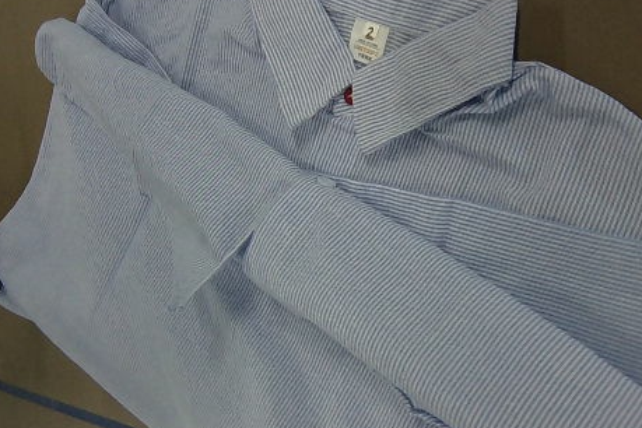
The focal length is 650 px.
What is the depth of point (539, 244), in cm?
34.3
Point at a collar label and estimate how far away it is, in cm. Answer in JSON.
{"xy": [367, 35], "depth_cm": 38.5}
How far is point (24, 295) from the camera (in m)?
0.58
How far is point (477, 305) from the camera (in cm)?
33.2
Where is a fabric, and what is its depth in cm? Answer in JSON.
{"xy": [445, 311], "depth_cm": 33.7}
